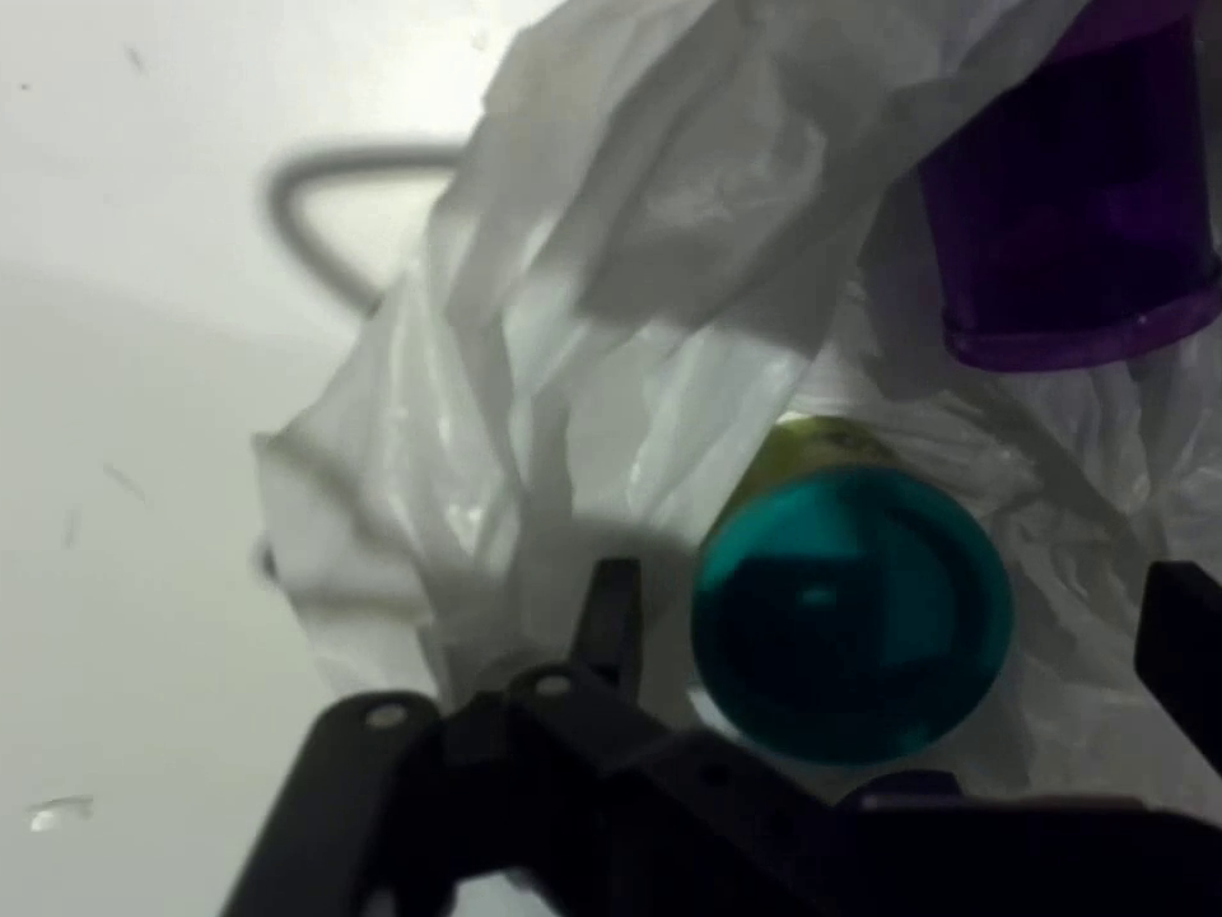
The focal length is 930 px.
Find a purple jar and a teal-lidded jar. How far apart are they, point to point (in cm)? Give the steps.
Purple jar: at (1071, 217), depth ≈ 14.3 cm
Teal-lidded jar: at (848, 624), depth ≈ 14.6 cm
Offset in the image plane ≈ 7.1 cm
Depth offset = 14.6 − 14.3 = 0.3 cm
Straight-line distance = √(offset in the image plane² + depth offset²) = √(7.1² + 0.3²) = 7.1 cm
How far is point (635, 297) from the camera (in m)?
0.124
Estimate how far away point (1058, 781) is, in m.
0.208
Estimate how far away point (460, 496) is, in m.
0.119
